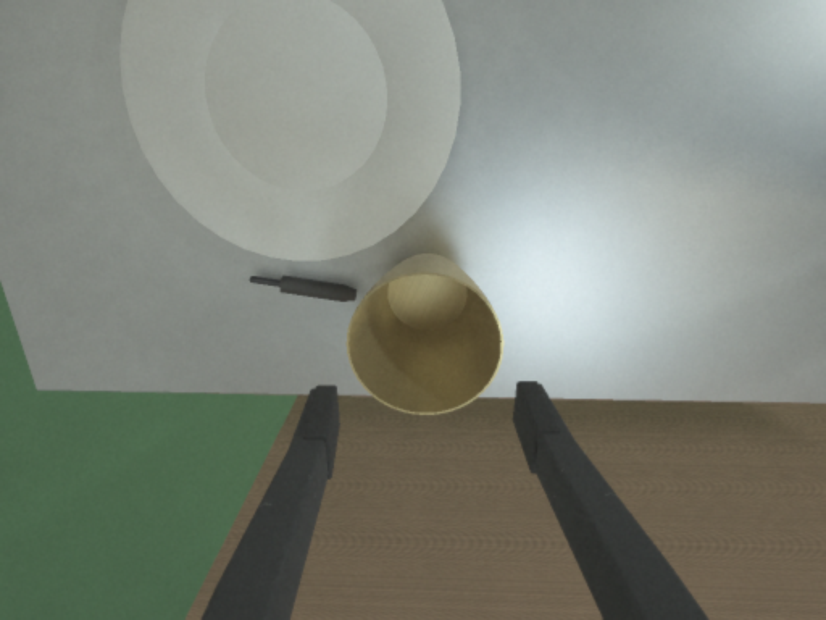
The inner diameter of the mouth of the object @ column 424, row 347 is 6.5 cm.
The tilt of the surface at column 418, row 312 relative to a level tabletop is 0 degrees.
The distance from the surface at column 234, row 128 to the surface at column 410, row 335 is 14.1 cm.
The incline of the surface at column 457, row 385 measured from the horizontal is 83 degrees.
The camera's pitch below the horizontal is 68 degrees.
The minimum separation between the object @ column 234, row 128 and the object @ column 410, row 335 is 1.5 cm.
